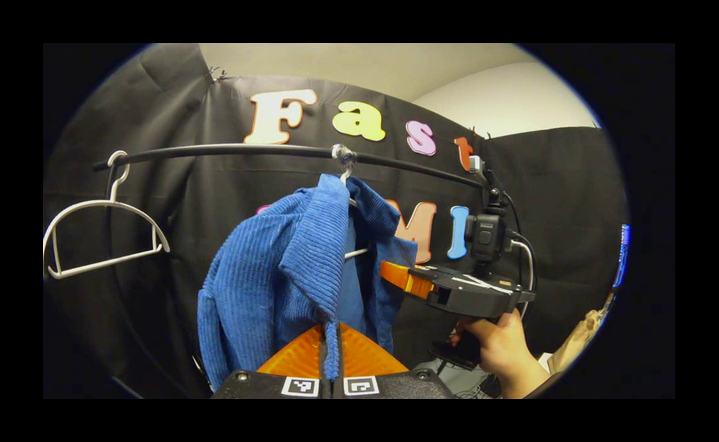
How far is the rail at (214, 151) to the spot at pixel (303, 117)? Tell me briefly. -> Close to 558 millimeters.
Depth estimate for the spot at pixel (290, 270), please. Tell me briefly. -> Close to 109 millimeters.
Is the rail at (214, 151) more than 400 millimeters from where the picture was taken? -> no
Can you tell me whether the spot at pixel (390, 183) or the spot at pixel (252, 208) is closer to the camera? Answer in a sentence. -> The spot at pixel (252, 208) sits closer.
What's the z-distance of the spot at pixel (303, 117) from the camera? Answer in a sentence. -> That's 638 millimeters.
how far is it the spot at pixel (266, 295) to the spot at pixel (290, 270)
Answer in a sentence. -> I get 41 millimeters.
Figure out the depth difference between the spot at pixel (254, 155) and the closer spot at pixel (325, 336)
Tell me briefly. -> About 477 millimeters.
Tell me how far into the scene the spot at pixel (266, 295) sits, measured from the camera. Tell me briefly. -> Somewhere near 123 millimeters.
